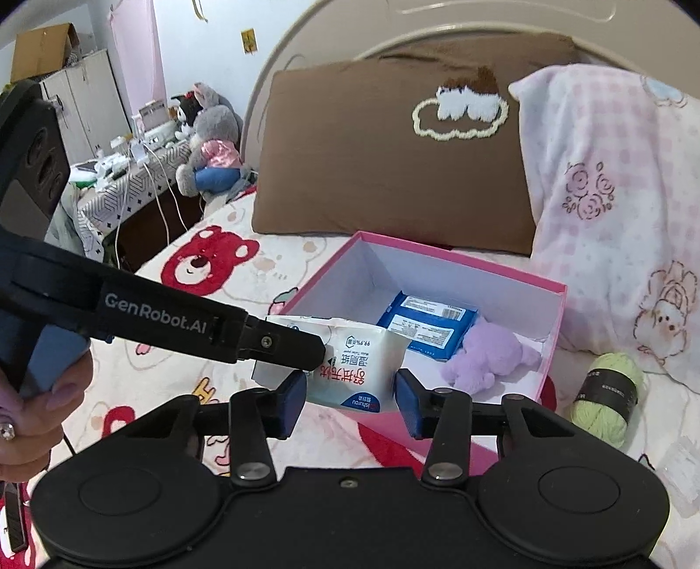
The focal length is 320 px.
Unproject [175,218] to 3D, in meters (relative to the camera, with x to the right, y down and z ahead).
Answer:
(-0.683, -0.334, 1.126)

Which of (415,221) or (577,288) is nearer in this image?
(577,288)

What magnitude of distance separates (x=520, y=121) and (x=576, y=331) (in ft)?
0.90

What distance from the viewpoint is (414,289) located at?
453 millimetres

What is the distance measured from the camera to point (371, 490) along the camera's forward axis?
54mm

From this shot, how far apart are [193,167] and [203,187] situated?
0.09 m

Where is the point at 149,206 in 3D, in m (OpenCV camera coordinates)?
(-0.757, -0.367, 1.038)

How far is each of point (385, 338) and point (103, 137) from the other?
9.754ft

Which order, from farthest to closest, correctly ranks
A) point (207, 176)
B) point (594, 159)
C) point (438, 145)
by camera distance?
point (207, 176), point (438, 145), point (594, 159)

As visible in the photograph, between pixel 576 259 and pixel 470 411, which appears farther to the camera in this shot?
pixel 576 259

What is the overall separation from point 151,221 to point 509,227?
1199 millimetres

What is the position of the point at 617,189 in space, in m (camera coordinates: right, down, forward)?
(0.312, -0.131, 0.264)

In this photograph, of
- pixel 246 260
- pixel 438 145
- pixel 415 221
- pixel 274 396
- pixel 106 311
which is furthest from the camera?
pixel 246 260

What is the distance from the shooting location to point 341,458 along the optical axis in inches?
13.20

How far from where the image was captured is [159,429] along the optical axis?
0.241 feet

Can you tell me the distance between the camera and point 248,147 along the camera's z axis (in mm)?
995

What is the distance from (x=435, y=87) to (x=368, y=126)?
13.4 centimetres

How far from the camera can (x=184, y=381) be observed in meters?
0.45

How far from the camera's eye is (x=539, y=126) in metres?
0.31

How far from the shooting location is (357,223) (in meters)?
0.57

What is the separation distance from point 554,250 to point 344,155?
37.5 cm

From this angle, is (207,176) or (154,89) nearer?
(207,176)

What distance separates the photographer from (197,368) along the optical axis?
0.47 m
